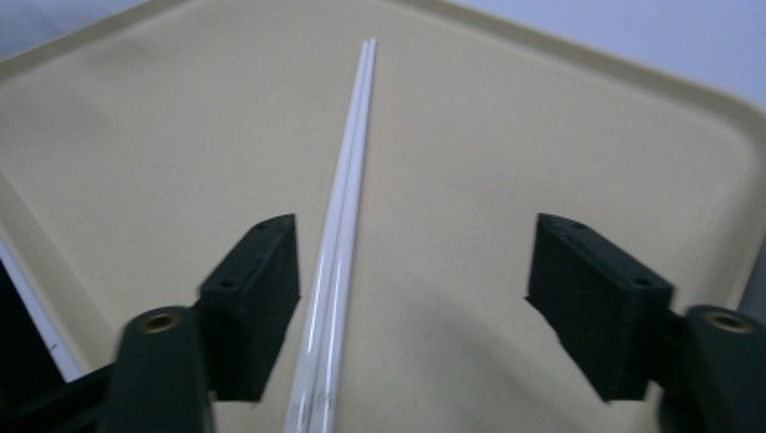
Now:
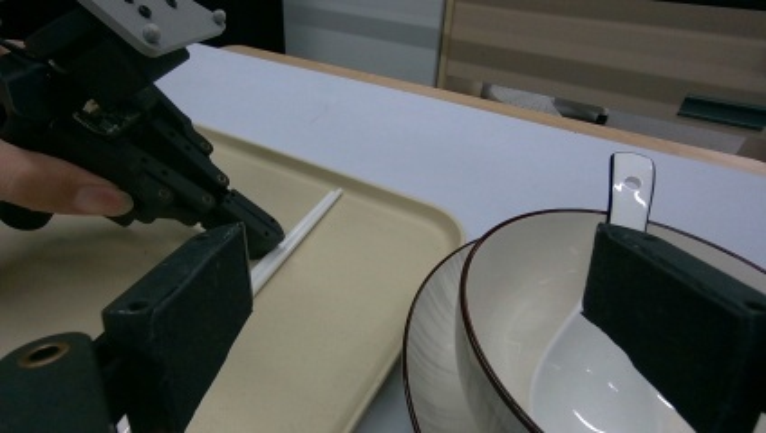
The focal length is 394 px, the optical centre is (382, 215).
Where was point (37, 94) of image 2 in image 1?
out of view
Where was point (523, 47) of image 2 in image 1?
out of view
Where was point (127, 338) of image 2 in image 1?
on the gripper
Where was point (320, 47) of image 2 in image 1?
out of view
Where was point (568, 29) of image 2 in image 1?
out of view
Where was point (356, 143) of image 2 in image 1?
[571, 0]
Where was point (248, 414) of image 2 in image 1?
[534, 348]
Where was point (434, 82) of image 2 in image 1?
out of view
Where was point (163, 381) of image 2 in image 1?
on the gripper
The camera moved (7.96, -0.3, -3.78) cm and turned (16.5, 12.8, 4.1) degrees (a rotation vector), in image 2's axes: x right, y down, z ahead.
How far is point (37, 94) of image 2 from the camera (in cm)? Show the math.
In image 1: out of view, so can't triangulate
Estimated depth ≈ 15.7 cm
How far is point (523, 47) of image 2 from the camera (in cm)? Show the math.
In image 1: out of view, so can't triangulate
Estimated depth ≈ 127.7 cm
